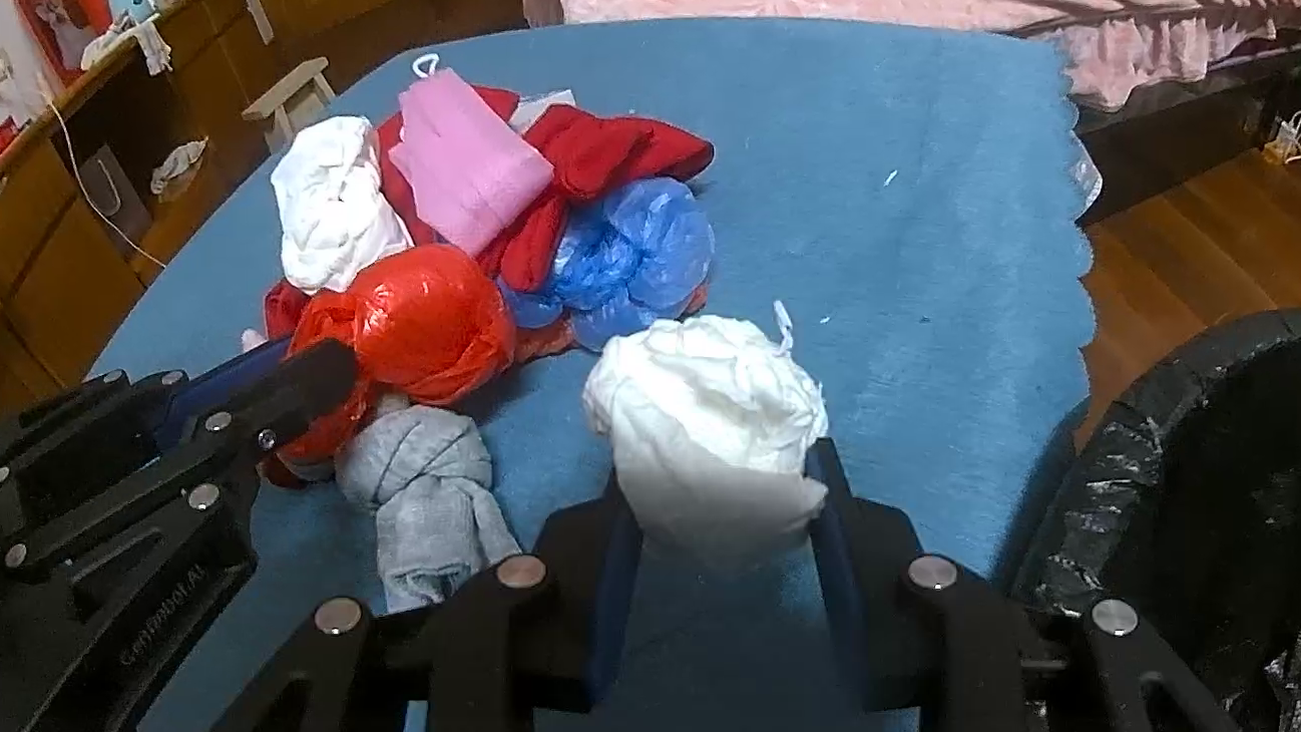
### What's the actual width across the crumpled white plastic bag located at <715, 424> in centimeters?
roughly 4.6 centimetres

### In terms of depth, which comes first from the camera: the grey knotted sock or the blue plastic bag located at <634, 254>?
the grey knotted sock

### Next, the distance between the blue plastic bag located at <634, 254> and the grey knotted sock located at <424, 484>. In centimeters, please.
roughly 10.1 centimetres

